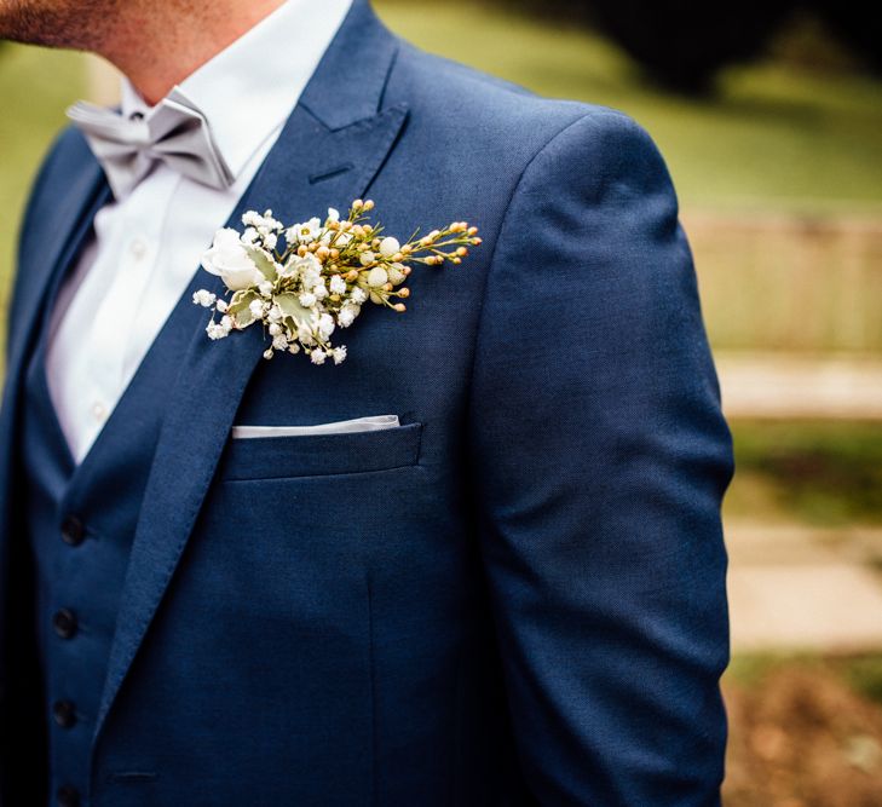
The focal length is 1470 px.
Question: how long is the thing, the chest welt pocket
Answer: Based on the photo, the length of the chest welt pocket is estimated at 10.1 cm.

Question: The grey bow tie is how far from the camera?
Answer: The grey bow tie sits 82.3 cm from the camera.

